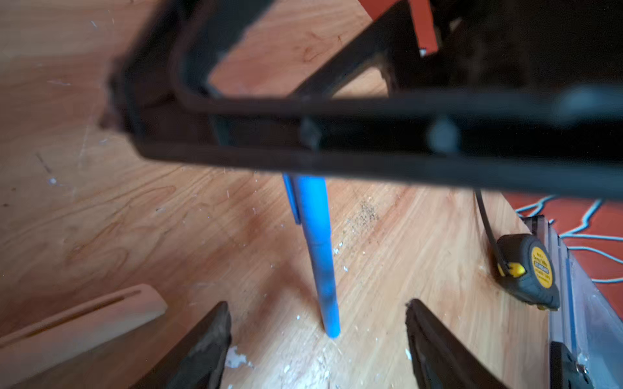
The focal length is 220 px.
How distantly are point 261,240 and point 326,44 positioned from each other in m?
0.22

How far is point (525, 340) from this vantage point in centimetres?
24.4

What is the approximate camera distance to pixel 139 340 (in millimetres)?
102

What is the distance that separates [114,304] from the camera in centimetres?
9.9

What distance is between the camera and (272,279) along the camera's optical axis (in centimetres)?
14.0

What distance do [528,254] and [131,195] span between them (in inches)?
14.29

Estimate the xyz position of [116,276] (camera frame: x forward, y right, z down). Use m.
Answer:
(0.106, -0.097, 0.041)

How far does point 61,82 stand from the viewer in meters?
0.12

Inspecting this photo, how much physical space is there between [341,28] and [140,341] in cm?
33.0

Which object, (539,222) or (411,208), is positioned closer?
(411,208)

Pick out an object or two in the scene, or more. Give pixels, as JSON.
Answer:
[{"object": "blue pen", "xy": [324, 283]}]

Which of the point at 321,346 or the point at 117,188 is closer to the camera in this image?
the point at 117,188

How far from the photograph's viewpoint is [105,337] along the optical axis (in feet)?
0.31

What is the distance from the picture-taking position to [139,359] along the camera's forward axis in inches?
3.95

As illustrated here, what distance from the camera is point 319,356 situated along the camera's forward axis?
0.14 meters

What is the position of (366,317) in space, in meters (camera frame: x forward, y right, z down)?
(0.162, 0.037, 0.090)

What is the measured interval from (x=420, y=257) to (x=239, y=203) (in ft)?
0.56

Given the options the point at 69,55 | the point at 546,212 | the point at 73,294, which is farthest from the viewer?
the point at 546,212
